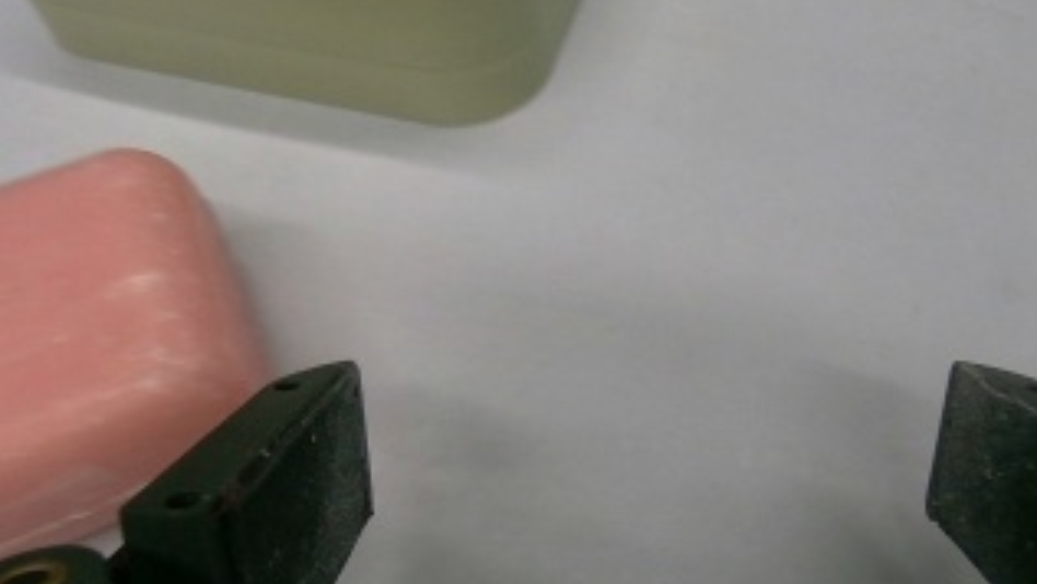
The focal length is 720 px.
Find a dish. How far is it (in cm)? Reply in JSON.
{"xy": [319, 37], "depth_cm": 13.9}
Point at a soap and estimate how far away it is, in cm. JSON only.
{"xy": [44, 359], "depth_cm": 9.3}
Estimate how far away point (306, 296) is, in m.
0.131
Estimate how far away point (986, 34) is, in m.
0.163
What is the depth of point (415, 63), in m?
0.139
